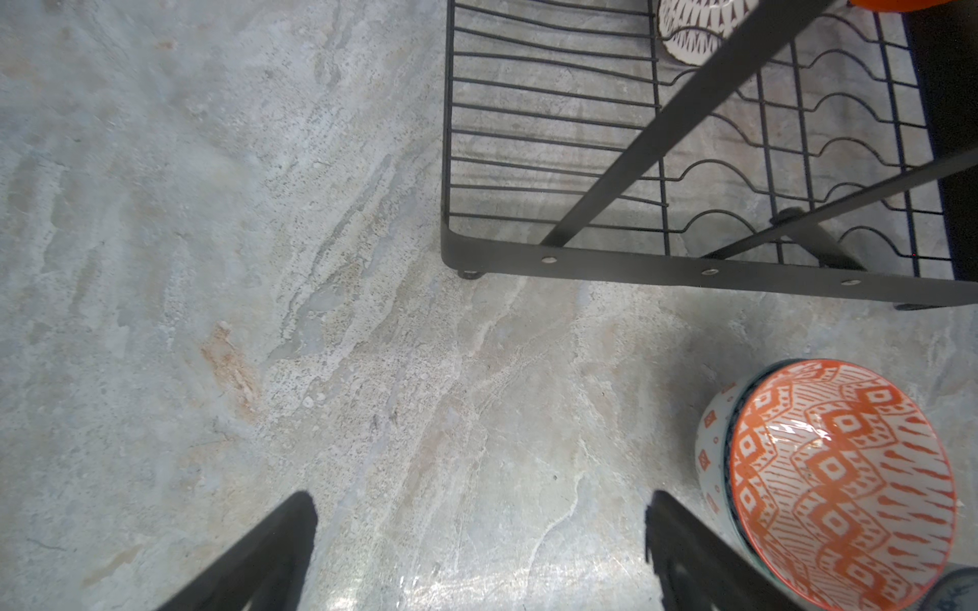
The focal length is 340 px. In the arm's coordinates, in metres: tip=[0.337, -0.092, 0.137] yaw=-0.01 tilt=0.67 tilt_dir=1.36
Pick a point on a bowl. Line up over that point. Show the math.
Bowl: at (840, 467)
Spot straight below the gripper: (452, 434)
Offset right in the picture ≈ 0.238 m
Offset up in the picture ≈ -0.021 m
Picture right, in the arm's axes = (cos(yaw), sin(yaw)) = (cos(-0.01), sin(-0.01)) = (1.000, -0.010)
Picture up, in the arm's axes = (-sin(yaw), cos(yaw)) = (0.010, 1.000)
Move = offset right · picture right + offset up · picture up = 0.238 · (1.000, -0.010) + (-0.021) · (0.010, 1.000) = (0.238, -0.023) m
New position = tip + move = (0.337, -0.092) + (0.238, -0.023) = (0.575, -0.115) m
Distance to move = √(0.238² + (-0.023)²) = 0.239 m
Lined up already (within 0.02 m)? 0.239 ≥ 0.02, so no
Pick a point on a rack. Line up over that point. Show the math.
Rack: at (749, 172)
Spot straight below the gripper: (452, 434)
Offset right in the picture ≈ 0.237 m
Offset up in the picture ≈ 0.182 m
Picture right, in the arm's axes = (cos(yaw), sin(yaw)) = (cos(-0.01), sin(-0.01)) = (1.000, -0.010)
Picture up, in the arm's axes = (-sin(yaw), cos(yaw)) = (0.010, 1.000)
Move = offset right · picture right + offset up · picture up = 0.237 · (1.000, -0.010) + 0.182 · (0.010, 1.000) = (0.239, 0.180) m
New position = tip + move = (0.337, -0.092) + (0.239, 0.180) = (0.576, 0.088) m
Distance to move = √(0.239² + 0.180²) = 0.299 m
Lined up already (within 0.02 m)? 0.299 ≥ 0.02, so no
